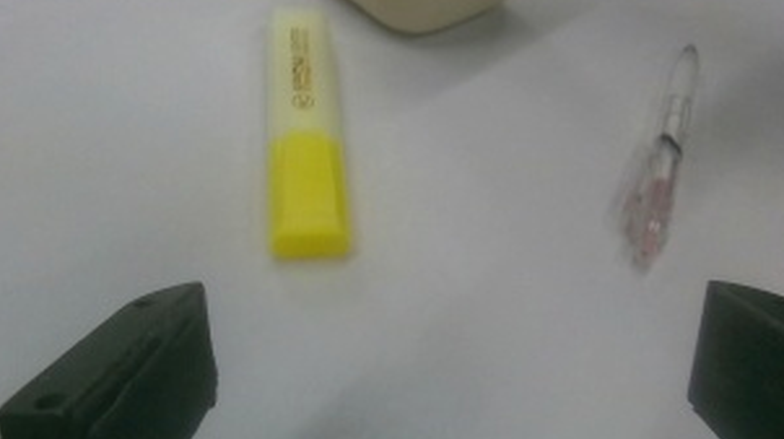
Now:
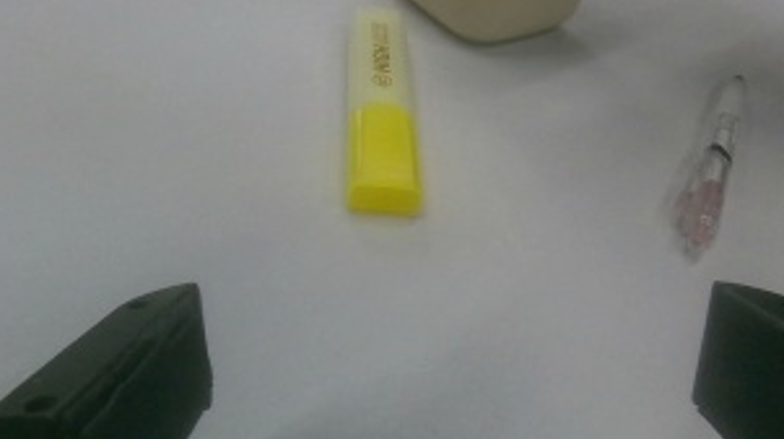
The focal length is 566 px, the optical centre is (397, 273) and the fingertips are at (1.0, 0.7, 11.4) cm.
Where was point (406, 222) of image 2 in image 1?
[337, 263]
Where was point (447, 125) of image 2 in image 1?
[378, 136]
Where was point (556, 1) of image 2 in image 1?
out of view
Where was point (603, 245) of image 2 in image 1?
[549, 264]
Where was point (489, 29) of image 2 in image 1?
[421, 20]
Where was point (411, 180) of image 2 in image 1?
[337, 223]
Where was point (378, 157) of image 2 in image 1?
[301, 198]
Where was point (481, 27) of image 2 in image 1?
[413, 17]
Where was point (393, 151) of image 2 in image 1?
[317, 191]
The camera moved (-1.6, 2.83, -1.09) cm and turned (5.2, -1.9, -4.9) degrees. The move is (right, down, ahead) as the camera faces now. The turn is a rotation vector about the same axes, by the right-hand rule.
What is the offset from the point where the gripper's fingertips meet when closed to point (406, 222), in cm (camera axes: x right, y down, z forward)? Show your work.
In image 1: (337, 263)
Lens distortion: small
With the camera's turn undone = (337, 263) rotated by (-5.2, 1.9, 4.9) degrees = (355, 310)
Shift in y = 310 - 222 = 88 px
Pixels from centre = 310 - 273 = 37 px
Depth = (focal length * move down - pixels from centre * move ahead) / shift = (566 * 2.83 - 37 * (-1.09)) / 88 = (1601.78 - (-40.33)) / 88 = 1642.11 / 88 = 18.7 cm
Right of the camera = (x - centre x) * depth / focal length = (406 - 397) * 18.7 / 566 = 0.3 cm
Down from the camera = (y - centre y) * depth / focal length = (222 - 273) * 18.7 / 566 = -1.7 cm
From the fingertips = (right, down, depth) - fingertips = (0.3, -1.7, 18.7) - (1.0, 0.7, 11.4) = (-0.7, -2.4, 7.3) cm
Between the fingers? no
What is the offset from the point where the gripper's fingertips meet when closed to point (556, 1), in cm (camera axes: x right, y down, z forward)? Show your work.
In image 1: out of view, so can't triangulate
Estimated depth: about 26.7 cm
Right of the camera = (x - centre x) * depth / focal length = (556 - 397) * 26.7 / 566 = 7.5 cm
Down from the camera = (y - centre y) * depth / focal length = (1 - 273) * 26.7 / 566 = -12.8 cm
From the fingertips = (right, down, depth) - fingertips = (7.5, -12.8, 26.7) - (1.0, 0.7, 11.4) = (6.5, -13.5, 15.3) cm
Between the fingers? no
